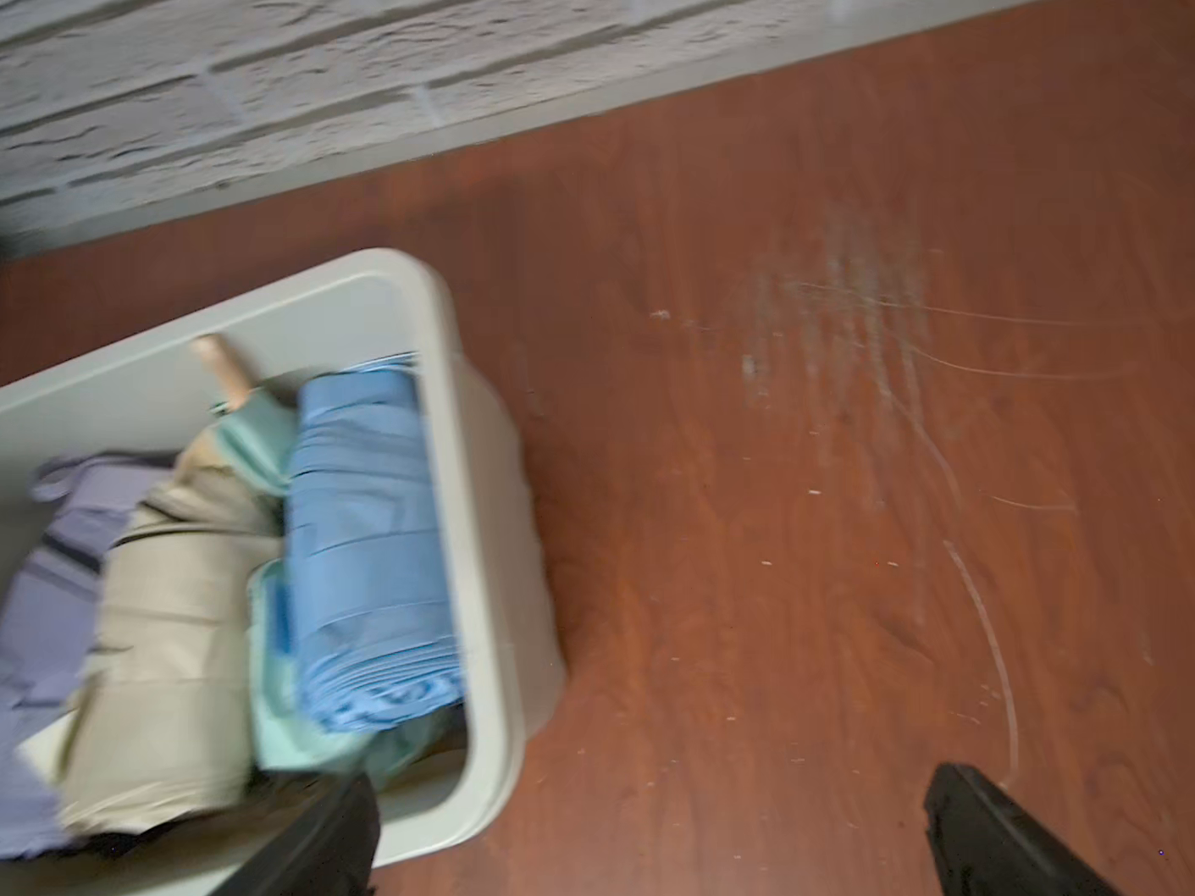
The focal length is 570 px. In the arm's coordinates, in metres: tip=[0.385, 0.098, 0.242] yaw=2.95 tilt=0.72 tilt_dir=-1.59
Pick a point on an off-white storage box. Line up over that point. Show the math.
Off-white storage box: pixel (144, 886)
Going straight down, the gripper lands at: (730, 691)
Offset right in the picture ≈ -0.201 m
Offset up in the picture ≈ -0.054 m
Picture right, in the arm's axes = (cos(yaw), sin(yaw)) = (cos(2.95), sin(2.95)) = (-0.982, 0.190)
Picture up, in the arm's axes = (-sin(yaw), cos(yaw)) = (-0.190, -0.982)
Move = offset right * picture right + offset up * picture up = -0.201 * (-0.982, 0.190) + (-0.054) * (-0.190, -0.982) = (0.208, 0.015) m
New position = tip + move = (0.385, 0.098) + (0.208, 0.015) = (0.593, 0.113) m
Length of the move = sqrt(0.208^2 + 0.015^2) = 0.209 m
Lined up before moving (within 0.02 m)? 0.209 >= 0.02, so no
